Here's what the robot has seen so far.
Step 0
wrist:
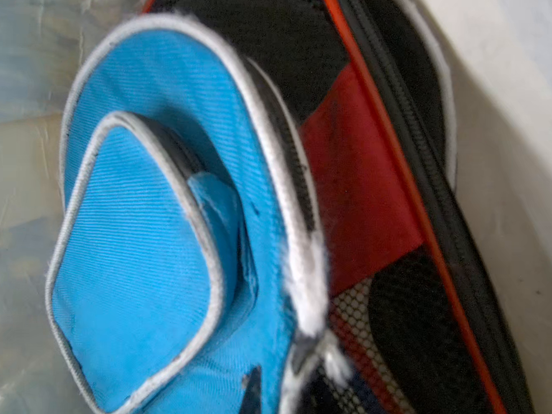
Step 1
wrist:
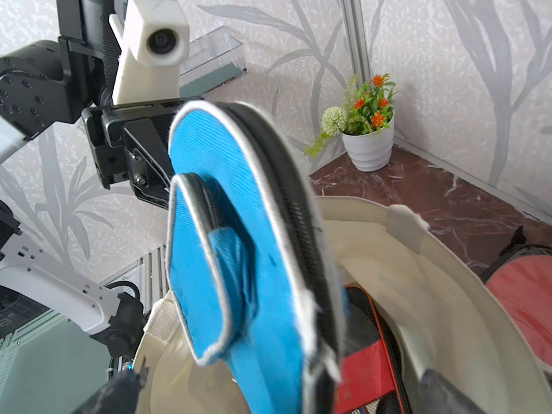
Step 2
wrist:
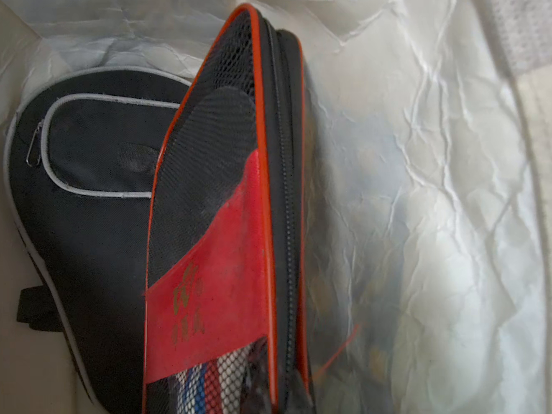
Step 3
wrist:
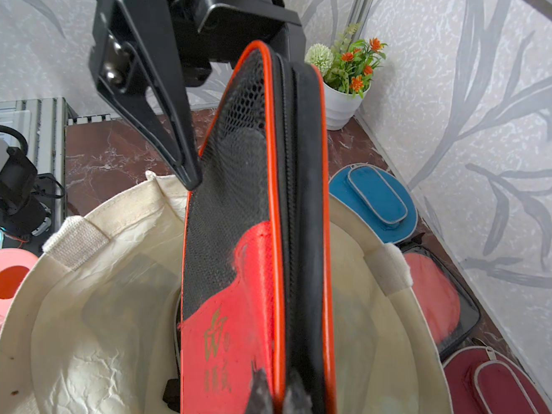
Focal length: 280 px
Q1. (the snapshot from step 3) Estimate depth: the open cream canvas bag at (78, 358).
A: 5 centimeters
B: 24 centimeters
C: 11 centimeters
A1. B

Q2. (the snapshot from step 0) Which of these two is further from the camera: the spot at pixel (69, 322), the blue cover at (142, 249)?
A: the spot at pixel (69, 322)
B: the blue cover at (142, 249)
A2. A

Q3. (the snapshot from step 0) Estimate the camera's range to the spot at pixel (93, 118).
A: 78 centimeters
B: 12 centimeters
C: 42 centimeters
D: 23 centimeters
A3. B

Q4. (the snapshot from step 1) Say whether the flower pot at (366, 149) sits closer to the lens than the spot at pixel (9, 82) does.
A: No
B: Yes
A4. A

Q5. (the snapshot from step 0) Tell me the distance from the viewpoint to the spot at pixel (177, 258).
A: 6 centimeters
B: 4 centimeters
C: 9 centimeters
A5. C

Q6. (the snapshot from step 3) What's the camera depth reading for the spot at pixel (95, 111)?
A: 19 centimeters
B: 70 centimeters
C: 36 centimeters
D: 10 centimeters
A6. B

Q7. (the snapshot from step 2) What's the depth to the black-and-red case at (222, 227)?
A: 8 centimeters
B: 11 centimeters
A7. B

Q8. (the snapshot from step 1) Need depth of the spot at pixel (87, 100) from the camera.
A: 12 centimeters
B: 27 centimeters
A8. B

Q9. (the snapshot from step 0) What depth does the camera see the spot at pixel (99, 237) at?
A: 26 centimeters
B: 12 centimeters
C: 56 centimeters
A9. B

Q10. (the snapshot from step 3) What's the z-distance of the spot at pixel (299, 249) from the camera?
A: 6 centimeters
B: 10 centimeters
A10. B

